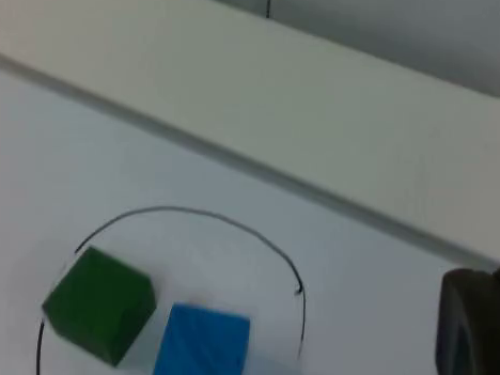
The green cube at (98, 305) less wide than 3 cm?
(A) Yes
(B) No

(B)

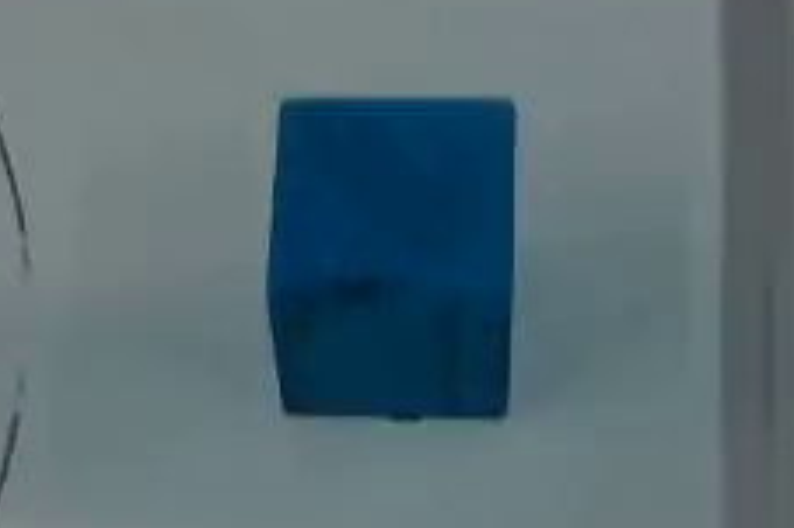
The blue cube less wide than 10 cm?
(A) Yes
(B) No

(A)

